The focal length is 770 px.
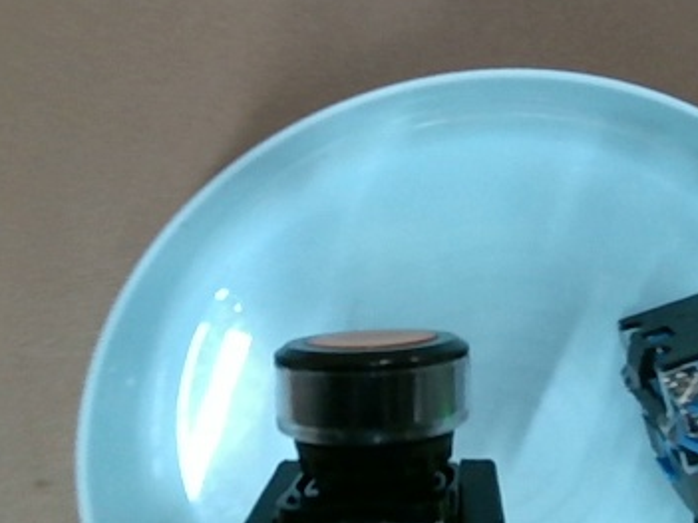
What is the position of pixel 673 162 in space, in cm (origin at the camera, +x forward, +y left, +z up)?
(15.8, -6.9, 2.1)

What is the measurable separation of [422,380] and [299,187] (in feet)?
0.18

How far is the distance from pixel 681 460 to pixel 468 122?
0.271 feet

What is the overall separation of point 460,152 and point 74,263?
0.301ft

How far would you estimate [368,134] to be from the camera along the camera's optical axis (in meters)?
0.16

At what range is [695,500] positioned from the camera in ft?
0.51

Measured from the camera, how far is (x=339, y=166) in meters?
0.17

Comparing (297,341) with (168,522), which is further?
(168,522)

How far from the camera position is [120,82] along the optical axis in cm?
17.1

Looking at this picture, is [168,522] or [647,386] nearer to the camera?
[647,386]

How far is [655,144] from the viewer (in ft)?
0.51

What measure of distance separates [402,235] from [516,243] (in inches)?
1.01

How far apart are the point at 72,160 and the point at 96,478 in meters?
0.07

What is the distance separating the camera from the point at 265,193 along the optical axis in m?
0.17

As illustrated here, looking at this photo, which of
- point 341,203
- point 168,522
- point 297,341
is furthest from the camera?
point 168,522

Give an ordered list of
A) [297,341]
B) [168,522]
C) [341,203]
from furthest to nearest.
[168,522], [341,203], [297,341]

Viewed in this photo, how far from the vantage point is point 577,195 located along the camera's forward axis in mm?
167

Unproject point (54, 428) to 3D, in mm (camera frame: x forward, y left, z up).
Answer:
(197, 70, -40)

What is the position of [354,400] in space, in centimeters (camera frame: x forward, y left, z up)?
(12.9, -0.1, -2.3)

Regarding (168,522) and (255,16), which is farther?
(168,522)

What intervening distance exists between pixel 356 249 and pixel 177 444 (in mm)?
64

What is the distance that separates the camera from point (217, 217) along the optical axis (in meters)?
0.16

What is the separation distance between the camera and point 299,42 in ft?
0.55
